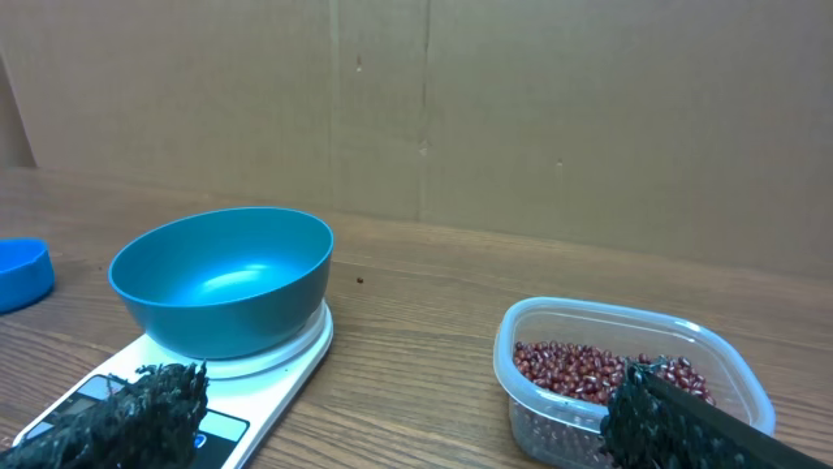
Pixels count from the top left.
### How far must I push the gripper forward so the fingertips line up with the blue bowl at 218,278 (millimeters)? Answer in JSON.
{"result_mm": 271}

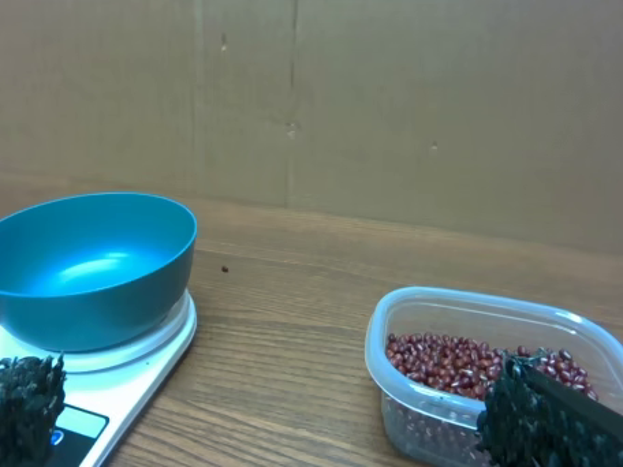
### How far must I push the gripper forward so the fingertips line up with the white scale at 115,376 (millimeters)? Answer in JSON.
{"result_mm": 165}

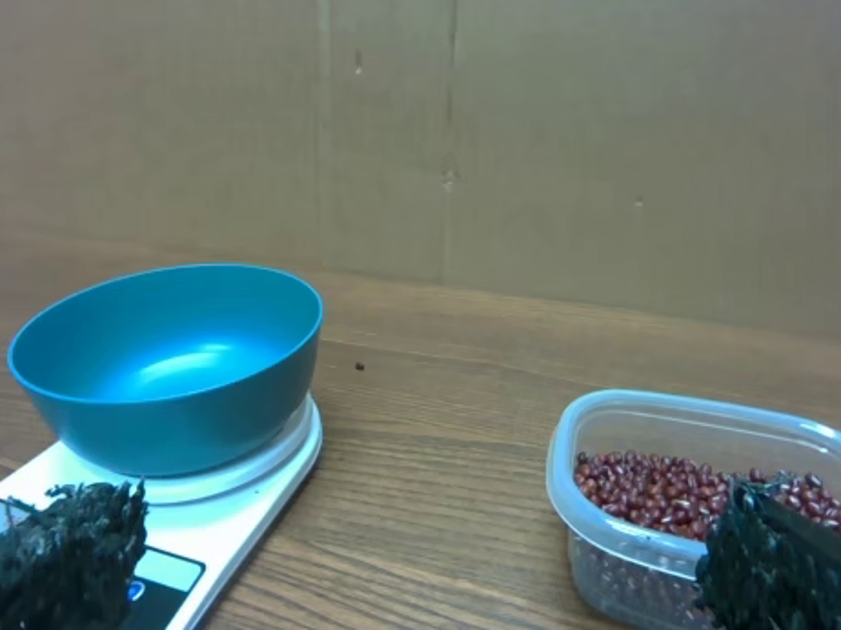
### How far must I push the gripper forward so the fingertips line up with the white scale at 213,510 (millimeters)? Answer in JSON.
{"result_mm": 164}

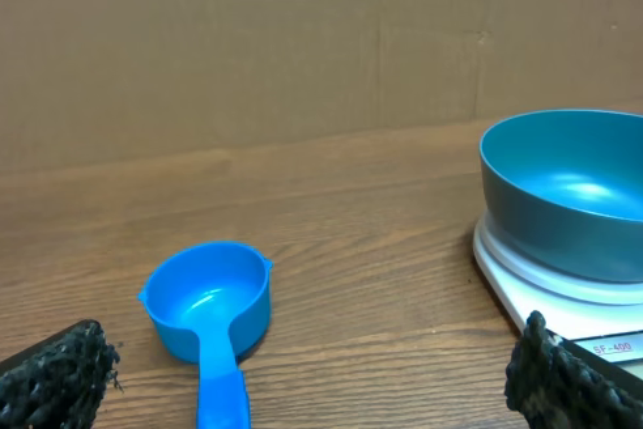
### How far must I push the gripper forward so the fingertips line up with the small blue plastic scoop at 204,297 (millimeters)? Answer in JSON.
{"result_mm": 191}

